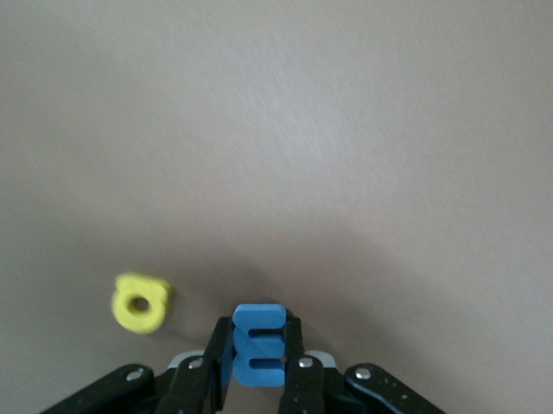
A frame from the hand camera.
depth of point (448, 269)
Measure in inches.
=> about 6.2 in
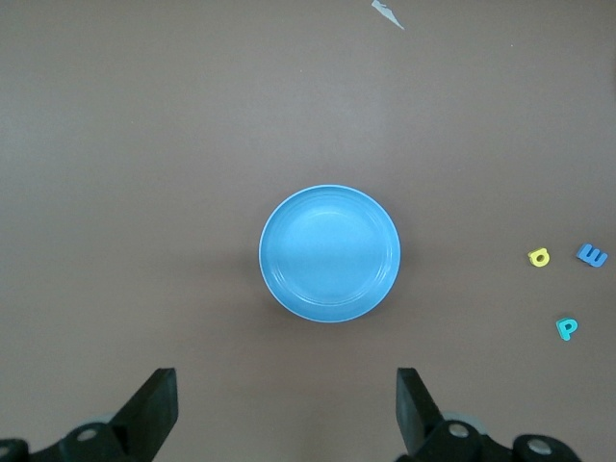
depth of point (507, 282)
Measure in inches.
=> about 21.6 in
